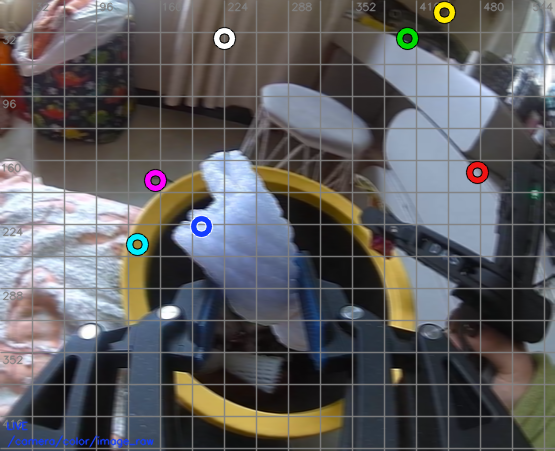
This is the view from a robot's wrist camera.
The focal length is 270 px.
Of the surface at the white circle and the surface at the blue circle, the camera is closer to the surface at the blue circle.
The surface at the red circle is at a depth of 0.39 m.
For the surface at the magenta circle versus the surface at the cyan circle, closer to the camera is the surface at the cyan circle.
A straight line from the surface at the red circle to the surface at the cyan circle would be 0.53 m long.
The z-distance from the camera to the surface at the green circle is 0.78 m.
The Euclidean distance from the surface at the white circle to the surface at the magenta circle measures 0.63 m.
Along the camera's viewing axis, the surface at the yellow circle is 0.74 m out.
